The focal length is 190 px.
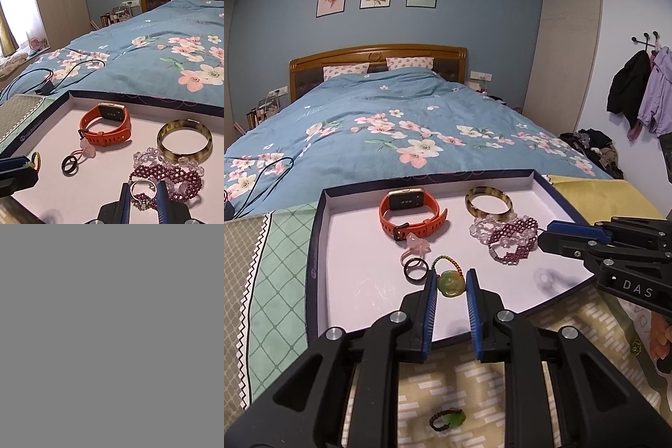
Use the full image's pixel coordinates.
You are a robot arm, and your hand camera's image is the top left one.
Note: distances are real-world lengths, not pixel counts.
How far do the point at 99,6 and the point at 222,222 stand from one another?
294.1cm

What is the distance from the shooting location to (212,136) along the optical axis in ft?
0.653

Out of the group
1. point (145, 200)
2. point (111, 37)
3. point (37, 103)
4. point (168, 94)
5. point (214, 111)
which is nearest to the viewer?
point (145, 200)

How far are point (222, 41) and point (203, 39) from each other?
0.320ft

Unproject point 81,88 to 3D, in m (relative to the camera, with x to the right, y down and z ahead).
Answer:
(-0.086, -0.067, 0.534)

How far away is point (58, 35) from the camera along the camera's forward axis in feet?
7.895

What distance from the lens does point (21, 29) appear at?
7.501 feet

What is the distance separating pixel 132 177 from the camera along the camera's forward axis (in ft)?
0.594

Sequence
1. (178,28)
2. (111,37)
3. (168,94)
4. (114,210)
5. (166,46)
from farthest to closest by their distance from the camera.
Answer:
(111,37) > (178,28) > (166,46) > (168,94) > (114,210)

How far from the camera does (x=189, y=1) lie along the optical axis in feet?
4.959

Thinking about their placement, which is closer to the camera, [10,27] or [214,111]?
[214,111]

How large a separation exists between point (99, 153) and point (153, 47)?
0.487 meters

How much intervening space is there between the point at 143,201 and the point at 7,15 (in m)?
2.722

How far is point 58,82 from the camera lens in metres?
0.735

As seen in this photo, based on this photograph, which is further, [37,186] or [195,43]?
[195,43]

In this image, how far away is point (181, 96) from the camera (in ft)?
1.308

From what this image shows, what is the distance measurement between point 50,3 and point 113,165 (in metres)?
2.598

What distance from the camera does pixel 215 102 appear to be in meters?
0.359

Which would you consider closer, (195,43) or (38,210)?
(38,210)

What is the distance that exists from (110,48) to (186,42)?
0.436 metres

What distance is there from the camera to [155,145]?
0.691ft

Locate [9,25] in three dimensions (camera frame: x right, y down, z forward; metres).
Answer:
(-1.362, -1.153, 2.084)

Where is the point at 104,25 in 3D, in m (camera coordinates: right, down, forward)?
(-0.125, -1.118, 2.324)
